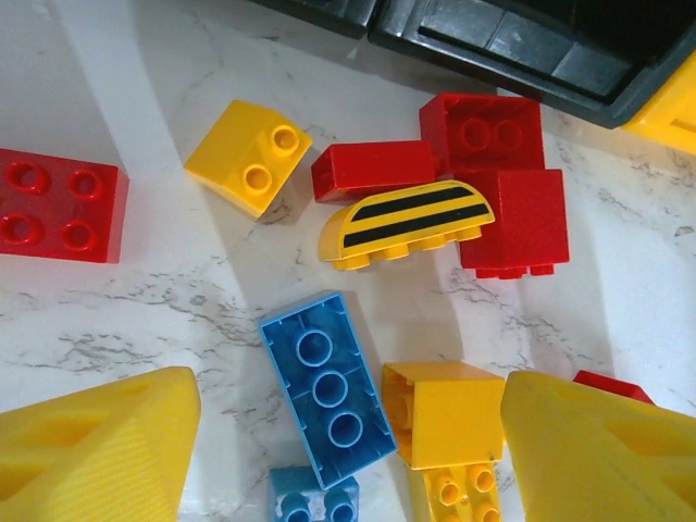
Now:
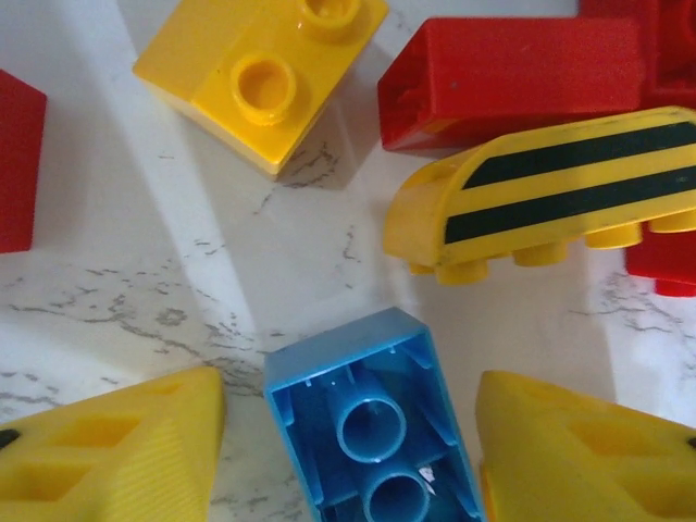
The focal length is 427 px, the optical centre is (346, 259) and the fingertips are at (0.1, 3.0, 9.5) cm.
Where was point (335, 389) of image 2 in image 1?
[294, 334]
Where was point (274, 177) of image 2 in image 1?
[256, 219]
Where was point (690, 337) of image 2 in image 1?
[504, 305]
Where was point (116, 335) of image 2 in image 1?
[166, 311]
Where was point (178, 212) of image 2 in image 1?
[201, 240]
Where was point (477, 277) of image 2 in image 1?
[362, 264]
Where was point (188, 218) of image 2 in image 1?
[207, 243]
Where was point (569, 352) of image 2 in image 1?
[432, 315]
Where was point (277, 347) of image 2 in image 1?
[259, 315]
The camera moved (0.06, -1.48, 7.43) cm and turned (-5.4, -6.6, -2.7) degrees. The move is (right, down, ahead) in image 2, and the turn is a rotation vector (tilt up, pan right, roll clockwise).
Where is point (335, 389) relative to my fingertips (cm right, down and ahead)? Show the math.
Match in image 1: (294, 334)
Lens distortion: small
Without the rotation = (294, 334) rotated by (5.4, 6.6, 2.7) degrees = (341, 291)
Parallax in y = 291 - 389 = -98 px
Pixels from centre = 291 - 259 = 32 px
Depth = (focal length * move down - pixels from centre * move ahead) / parallax = (427 * (-1.48) - 32 * 7.43) / (-98) = (-631.96 - 237.76) / (-98) = -869.72 / (-98) = 8.9 cm
Right of the camera = (x - centre x) * depth / focal length = (335 - 346) * 8.9 / 427 = -0.2 cm
Down from the camera = (y - centre y) * depth / focal length = (389 - 259) * 8.9 / 427 = 2.7 cm
From the fingertips = (right, down, depth) - fingertips = (-0.2, 2.7, 8.9) - (0.1, 3.0, 9.5) = (-0.3, -0.3, -0.6) cm
If I closed now, would that point be between the fingertips? yes
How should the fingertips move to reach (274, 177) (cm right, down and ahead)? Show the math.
Match in image 1: (256, 219)
Lens distortion: small
Without the rotation = (256, 219) rotated by (5.4, 6.6, 2.7) degrees = (308, 176)
Parallax in x = 308 - 274 = 34 px
Pixels from centre = 308 - 346 = -38 px
Depth = (focal length * move right - pixels from centre * move ahead) / parallax = (427 * 0.06 - (-38) * 7.43) / 34 = (25.62 - (-282.34)) / 34 = 307.96 / 34 = 9.1 cm
Right of the camera = (x - centre x) * depth / focal length = (274 - 346) * 9.1 / 427 = -1.5 cm
Down from the camera = (y - centre y) * depth / focal length = (177 - 259) * 9.1 / 427 = -1.7 cm
From the fingertips = (right, down, depth) - fingertips = (-1.5, -1.7, 9.1) - (0.1, 3.0, 9.5) = (-1.6, -4.7, -0.4) cm
If I closed now, would that point be between the fingertips? no
